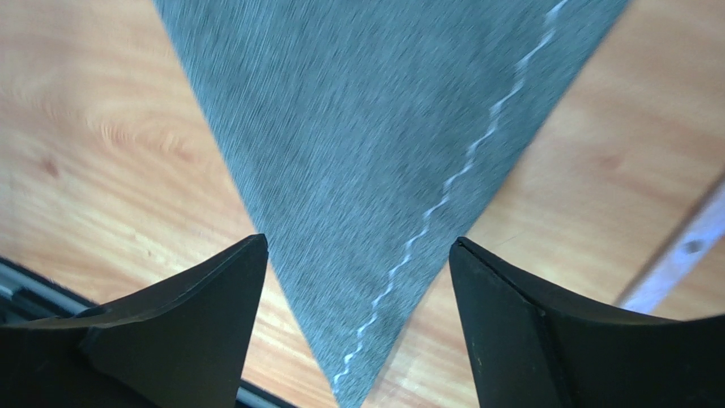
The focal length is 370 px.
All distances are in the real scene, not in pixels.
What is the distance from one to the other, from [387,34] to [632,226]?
15.5cm

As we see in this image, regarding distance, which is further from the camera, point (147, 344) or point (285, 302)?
point (285, 302)

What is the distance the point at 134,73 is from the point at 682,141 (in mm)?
300

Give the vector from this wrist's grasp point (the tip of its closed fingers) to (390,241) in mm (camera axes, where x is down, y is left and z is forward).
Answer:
(6, -20, 68)

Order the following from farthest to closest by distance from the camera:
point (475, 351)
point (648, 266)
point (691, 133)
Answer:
point (648, 266) > point (691, 133) > point (475, 351)

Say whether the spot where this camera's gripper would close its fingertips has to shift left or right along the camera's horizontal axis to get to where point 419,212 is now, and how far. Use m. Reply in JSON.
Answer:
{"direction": "right", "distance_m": 0.036}

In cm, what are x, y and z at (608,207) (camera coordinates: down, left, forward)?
(0.3, -12.5, 18.0)

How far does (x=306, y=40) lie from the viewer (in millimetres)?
191

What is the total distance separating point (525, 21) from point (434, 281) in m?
0.145

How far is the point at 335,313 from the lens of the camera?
0.242 meters

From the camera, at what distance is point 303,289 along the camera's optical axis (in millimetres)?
246

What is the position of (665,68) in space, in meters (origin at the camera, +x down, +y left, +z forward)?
(-0.058, -0.132, 0.155)

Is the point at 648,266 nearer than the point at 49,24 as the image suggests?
Yes

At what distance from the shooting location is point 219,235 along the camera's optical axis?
0.255 m

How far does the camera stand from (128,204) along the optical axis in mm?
269

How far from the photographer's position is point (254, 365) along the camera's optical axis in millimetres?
292

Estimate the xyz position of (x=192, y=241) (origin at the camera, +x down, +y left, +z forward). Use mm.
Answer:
(28, 120, 264)

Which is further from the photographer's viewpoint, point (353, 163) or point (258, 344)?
point (258, 344)

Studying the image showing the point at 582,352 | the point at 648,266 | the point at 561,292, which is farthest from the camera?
the point at 648,266

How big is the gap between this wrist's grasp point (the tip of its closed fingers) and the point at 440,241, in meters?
0.075

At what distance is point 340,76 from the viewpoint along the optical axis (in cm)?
19.3

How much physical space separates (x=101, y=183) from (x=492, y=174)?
273mm

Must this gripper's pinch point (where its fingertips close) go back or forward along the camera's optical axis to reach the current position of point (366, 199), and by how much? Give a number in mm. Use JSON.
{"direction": "forward", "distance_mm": 64}

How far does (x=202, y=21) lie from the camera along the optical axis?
0.202 meters

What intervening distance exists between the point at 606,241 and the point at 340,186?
14.4cm

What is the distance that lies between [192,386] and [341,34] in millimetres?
166

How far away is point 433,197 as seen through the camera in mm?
200
